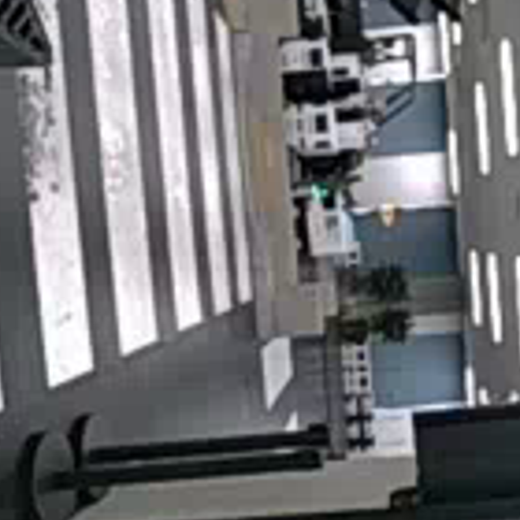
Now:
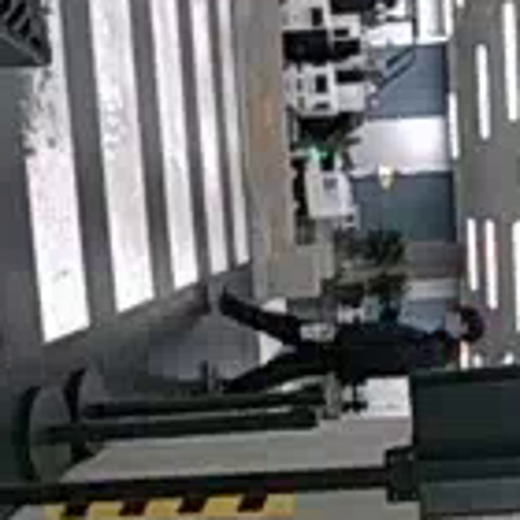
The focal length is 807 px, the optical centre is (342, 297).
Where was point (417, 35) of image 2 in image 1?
[416, 73]
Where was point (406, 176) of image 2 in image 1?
[408, 212]
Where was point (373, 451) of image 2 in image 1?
[378, 492]
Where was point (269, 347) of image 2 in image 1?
[273, 387]
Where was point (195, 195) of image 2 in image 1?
[197, 235]
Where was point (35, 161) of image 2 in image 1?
[39, 206]
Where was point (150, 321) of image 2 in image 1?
[153, 363]
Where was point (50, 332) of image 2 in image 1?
[54, 377]
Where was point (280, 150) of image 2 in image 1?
[282, 189]
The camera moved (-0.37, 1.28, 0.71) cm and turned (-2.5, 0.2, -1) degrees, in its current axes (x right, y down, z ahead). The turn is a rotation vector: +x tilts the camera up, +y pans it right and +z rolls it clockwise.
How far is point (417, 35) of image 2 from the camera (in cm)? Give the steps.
In image 1: (416, 73)
Lens distortion: small
Without the rotation = (416, 73) rotated by (2.5, -0.2, 1) degrees = (418, 36)
Parallax in x = 418 - 417 = 1 px, too small to triangulate
Depth ≈ 1030.7 cm
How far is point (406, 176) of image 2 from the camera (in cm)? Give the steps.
In image 1: (408, 212)
Lens distortion: small
Without the rotation = (408, 212) rotated by (2.5, -0.2, 1) degrees = (407, 177)
Parallax in x = 407 - 406 = 1 px, too small to triangulate
Depth ≈ 1089.3 cm
